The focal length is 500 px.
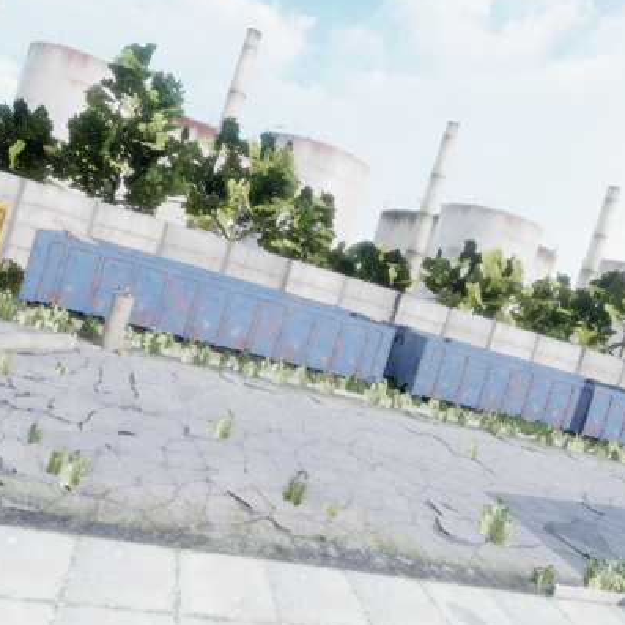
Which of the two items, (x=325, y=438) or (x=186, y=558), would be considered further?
(x=325, y=438)

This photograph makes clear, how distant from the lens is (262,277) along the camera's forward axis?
23322 mm

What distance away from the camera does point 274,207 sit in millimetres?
23460

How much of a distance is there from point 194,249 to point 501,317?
18070mm

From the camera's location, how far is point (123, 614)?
4547mm

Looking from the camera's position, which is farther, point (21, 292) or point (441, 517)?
point (21, 292)

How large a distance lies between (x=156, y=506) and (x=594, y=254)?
69992 millimetres

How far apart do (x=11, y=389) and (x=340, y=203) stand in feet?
161

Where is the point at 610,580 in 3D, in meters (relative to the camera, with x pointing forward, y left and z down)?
(7.58, -4.37, 3.89)

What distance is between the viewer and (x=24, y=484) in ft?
19.8

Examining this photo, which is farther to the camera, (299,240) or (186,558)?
(299,240)

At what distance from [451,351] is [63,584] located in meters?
15.6

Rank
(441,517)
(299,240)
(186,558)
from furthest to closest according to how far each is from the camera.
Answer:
(299,240) → (441,517) → (186,558)

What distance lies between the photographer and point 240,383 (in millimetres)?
13510

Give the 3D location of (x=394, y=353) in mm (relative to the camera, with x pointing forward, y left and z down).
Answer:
(20407, -3322, 1592)

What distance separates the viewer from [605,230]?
63.8 meters

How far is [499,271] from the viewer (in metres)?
29.4

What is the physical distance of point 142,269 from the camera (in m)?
15.5

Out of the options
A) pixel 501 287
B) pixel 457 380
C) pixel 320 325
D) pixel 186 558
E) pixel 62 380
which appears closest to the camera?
pixel 186 558

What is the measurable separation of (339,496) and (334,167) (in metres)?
48.9

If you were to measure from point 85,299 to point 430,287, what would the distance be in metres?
22.5

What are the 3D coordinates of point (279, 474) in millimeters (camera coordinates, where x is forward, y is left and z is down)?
(8275, 521, 2574)

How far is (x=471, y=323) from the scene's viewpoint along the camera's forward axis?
26.5 m
